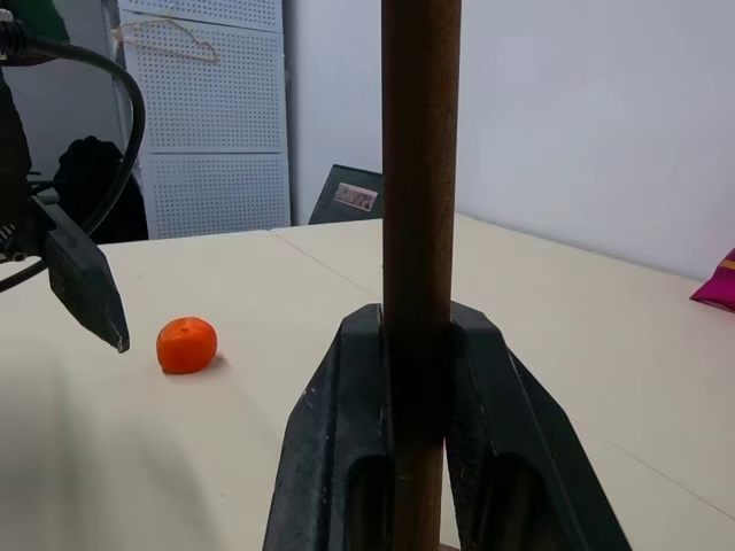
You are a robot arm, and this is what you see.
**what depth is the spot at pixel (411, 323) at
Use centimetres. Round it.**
8 centimetres

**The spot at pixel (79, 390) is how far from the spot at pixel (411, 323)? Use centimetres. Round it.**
30 centimetres

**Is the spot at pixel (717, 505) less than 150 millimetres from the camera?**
no

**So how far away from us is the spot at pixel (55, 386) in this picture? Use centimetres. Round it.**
30 centimetres

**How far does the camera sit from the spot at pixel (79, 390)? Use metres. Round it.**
0.29 metres

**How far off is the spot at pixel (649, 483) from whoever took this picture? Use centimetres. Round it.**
23 centimetres

